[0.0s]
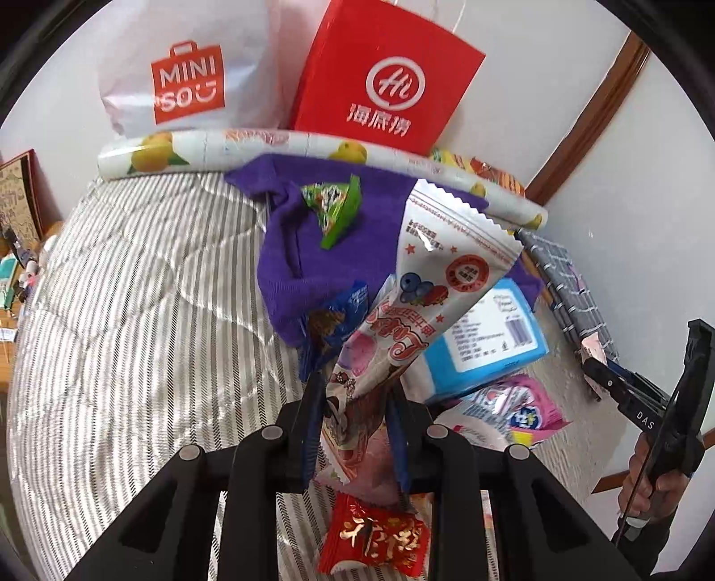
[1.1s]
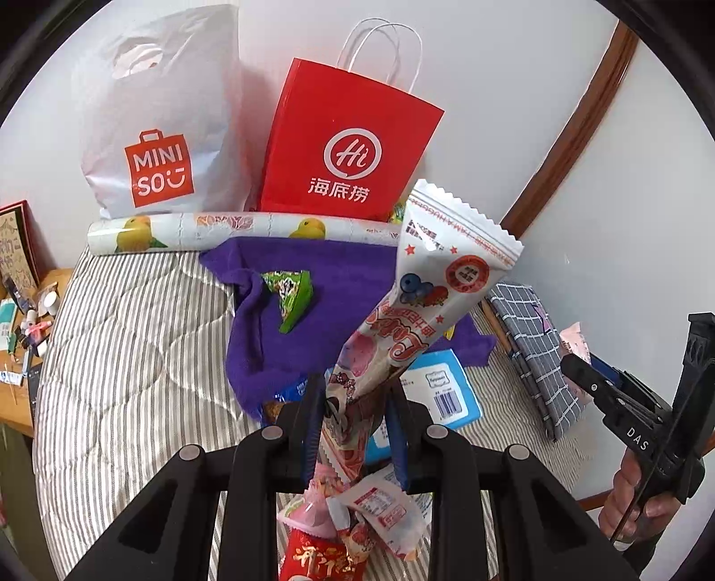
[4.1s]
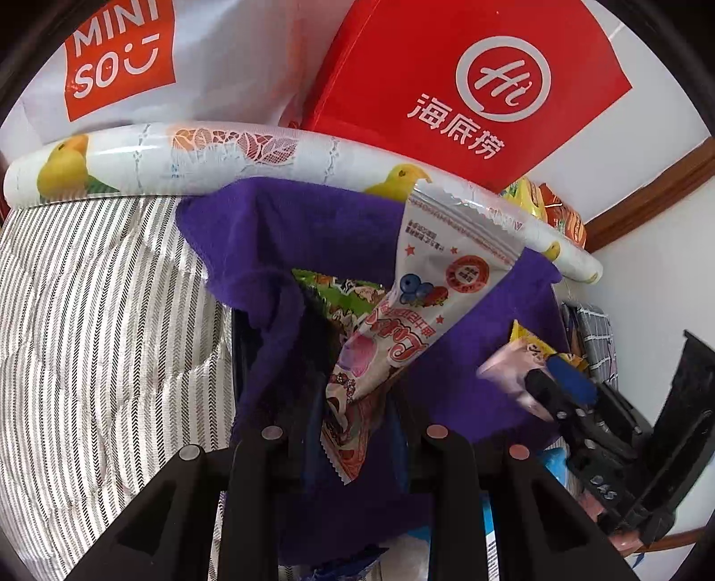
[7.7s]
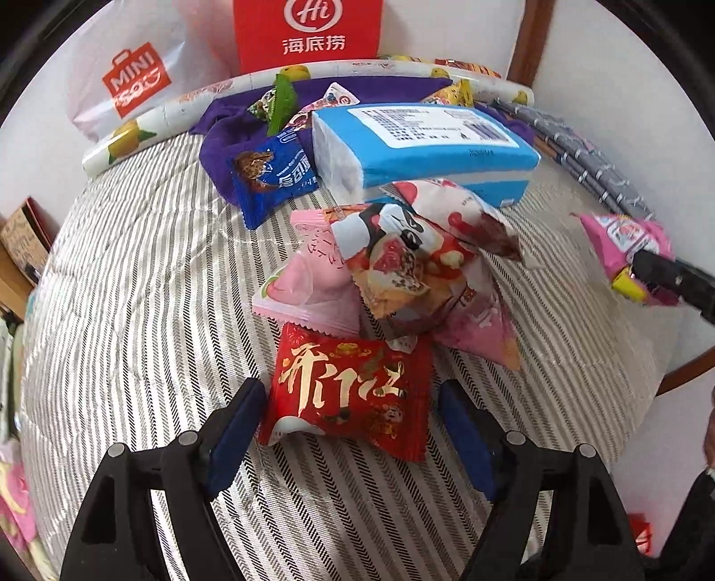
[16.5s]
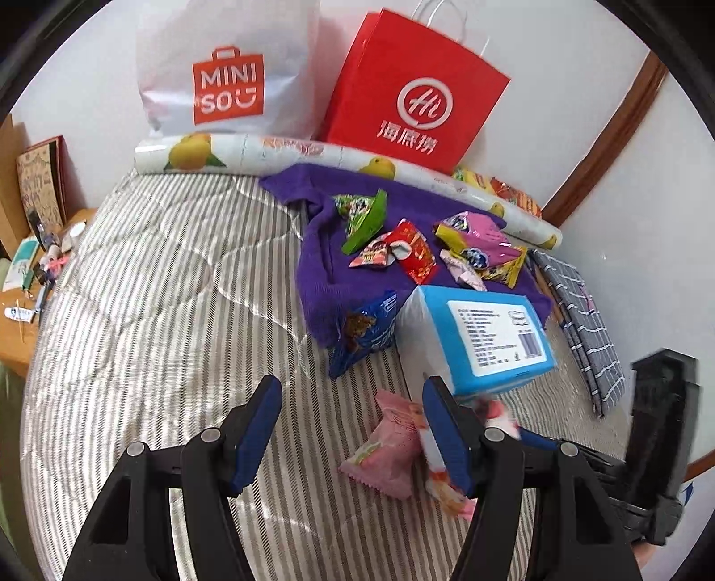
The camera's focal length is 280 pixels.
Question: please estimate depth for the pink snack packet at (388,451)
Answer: 15.8 cm

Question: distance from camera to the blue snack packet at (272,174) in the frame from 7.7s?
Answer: 15.9 cm

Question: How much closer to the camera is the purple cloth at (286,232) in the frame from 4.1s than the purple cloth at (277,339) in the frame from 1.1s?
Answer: 12.8 cm

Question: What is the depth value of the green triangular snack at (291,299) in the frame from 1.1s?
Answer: 29.0 cm

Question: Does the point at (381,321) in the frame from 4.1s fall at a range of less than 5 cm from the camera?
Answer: no

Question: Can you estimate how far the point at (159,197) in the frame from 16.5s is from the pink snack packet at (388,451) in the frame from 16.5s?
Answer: 34.1 cm

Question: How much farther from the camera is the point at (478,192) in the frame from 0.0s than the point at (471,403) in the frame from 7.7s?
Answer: 32.2 cm

